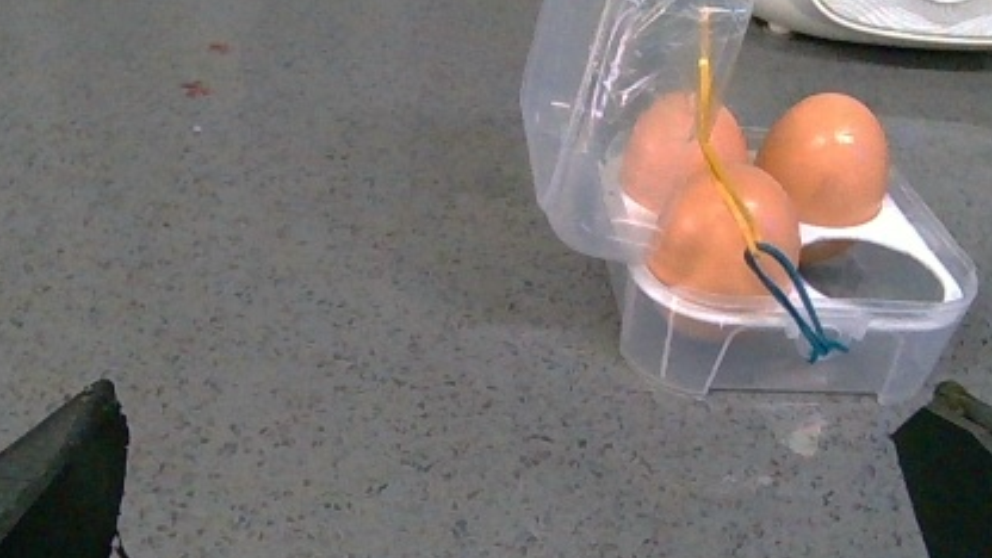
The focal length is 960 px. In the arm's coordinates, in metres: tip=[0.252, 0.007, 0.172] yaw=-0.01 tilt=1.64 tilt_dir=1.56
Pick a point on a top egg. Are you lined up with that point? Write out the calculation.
Top egg: at (823, 149)
Spot straight below the gripper: below the picture
Error right in the picture ≈ 0.116 m
Error up in the picture ≈ 0.193 m
Picture right, in the arm's axes = (cos(yaw), sin(yaw)) = (cos(-0.01), sin(-0.01)) = (1.000, -0.010)
Picture up, in the arm's axes = (-sin(yaw), cos(yaw)) = (0.010, 1.000)
Move = error right × picture right + error up × picture up = 0.116 × (1.000, -0.010) + 0.193 × (0.010, 1.000) = (0.118, 0.192) m
Target = tip + move = (0.252, 0.007) + (0.118, 0.192) = (0.370, 0.199) m
Length of the move = √(0.118² + 0.192²) = 0.225 m
Lined up (within 0.02 m)? 0.225 ≥ 0.02, so no
